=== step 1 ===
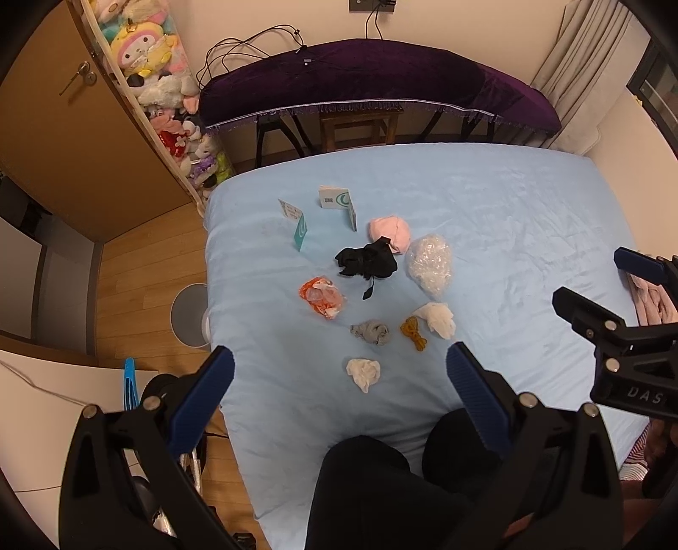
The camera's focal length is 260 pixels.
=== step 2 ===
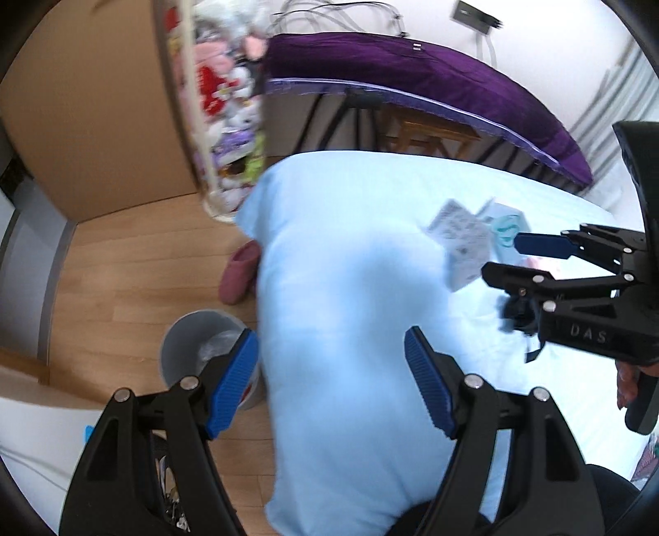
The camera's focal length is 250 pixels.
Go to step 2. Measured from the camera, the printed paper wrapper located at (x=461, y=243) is 32.6 cm away.
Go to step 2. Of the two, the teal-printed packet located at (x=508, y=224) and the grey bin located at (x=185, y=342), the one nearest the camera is the teal-printed packet.
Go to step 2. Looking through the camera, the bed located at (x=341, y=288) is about 31.0 cm away.
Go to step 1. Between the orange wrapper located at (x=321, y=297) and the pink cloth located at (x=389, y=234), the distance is 19.3 cm.
